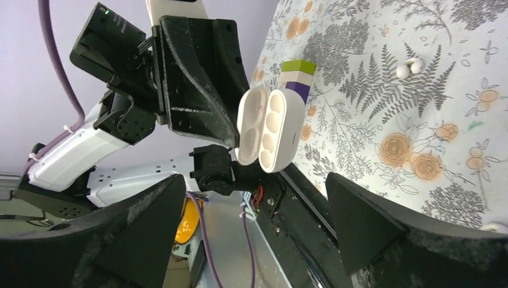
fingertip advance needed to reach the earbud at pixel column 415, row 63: 17 cm
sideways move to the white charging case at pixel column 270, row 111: 1 cm right
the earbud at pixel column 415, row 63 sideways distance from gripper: 18 cm right
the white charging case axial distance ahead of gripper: 6 cm
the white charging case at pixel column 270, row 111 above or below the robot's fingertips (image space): above
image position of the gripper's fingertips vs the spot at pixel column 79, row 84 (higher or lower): lower
